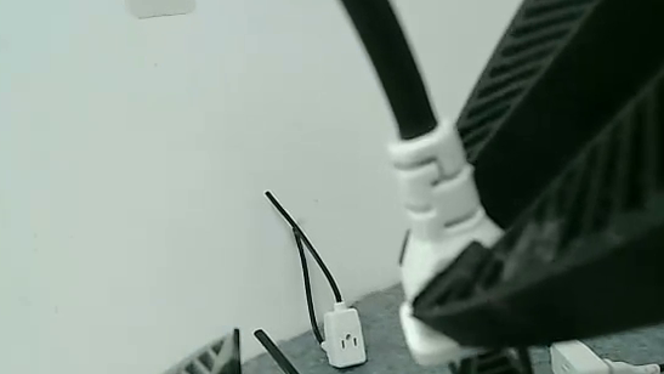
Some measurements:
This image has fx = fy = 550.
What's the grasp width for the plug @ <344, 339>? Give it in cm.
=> About 3.4 cm, judging by the image.
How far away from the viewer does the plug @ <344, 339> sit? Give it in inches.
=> The camera is 19.5 in from the plug @ <344, 339>.
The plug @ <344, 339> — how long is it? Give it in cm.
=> close to 5.8 cm
